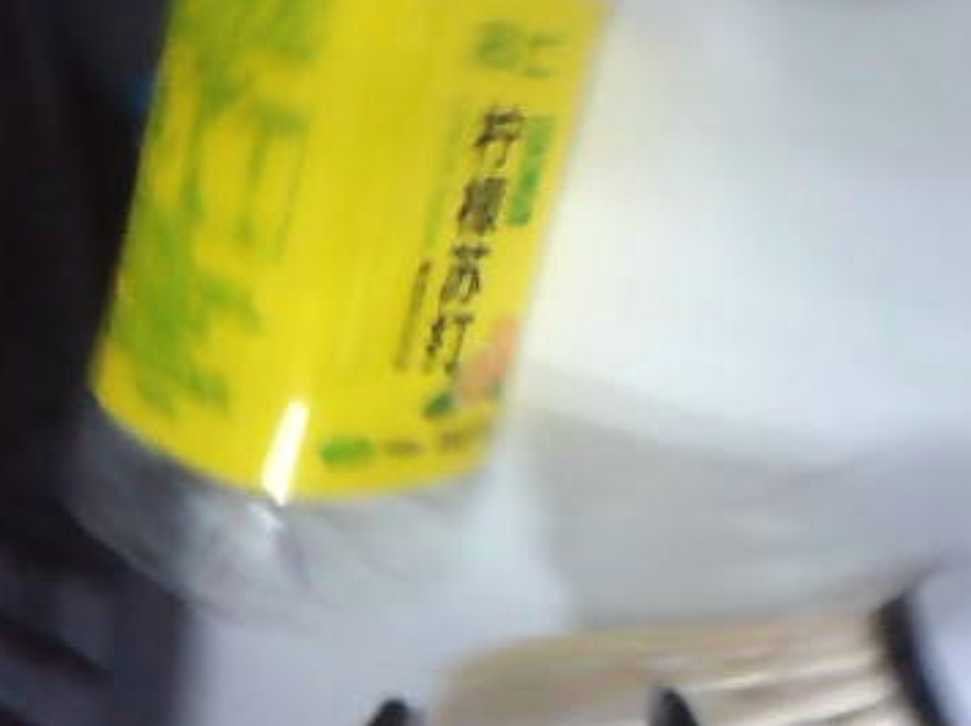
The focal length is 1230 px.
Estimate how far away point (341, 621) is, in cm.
24.6
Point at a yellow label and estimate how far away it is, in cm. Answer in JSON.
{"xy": [368, 96], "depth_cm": 17.3}
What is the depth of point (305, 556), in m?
0.195
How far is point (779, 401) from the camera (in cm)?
19.7
